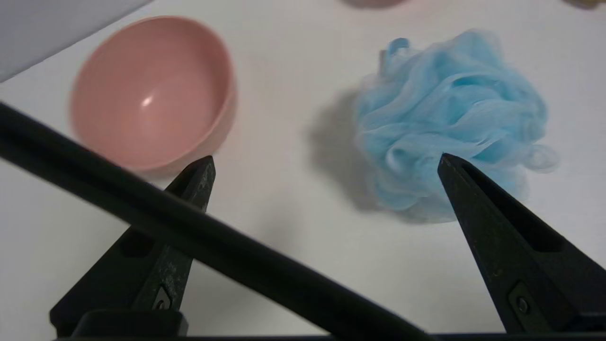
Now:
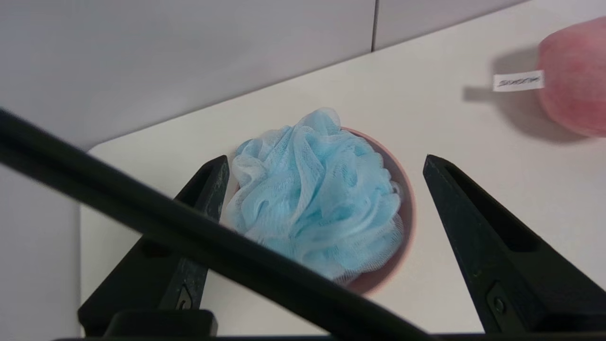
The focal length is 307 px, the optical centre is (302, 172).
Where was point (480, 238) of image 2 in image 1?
on the gripper
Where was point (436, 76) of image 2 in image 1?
out of view
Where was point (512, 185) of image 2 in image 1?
[353, 52]
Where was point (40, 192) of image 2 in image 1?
out of view
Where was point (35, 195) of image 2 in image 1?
out of view
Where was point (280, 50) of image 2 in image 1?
out of view
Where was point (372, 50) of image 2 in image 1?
out of view
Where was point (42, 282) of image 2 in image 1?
out of view
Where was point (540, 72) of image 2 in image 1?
out of view
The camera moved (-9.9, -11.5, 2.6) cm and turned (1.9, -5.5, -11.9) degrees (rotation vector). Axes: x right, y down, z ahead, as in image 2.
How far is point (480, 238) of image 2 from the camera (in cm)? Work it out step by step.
Same point in image 1: it moves with the camera, so can't triangulate
Depth by eye ≈ 8.8 cm
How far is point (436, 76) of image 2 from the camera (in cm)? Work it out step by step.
Same point in image 1: out of view, so can't triangulate
Depth by eye ≈ 35.9 cm
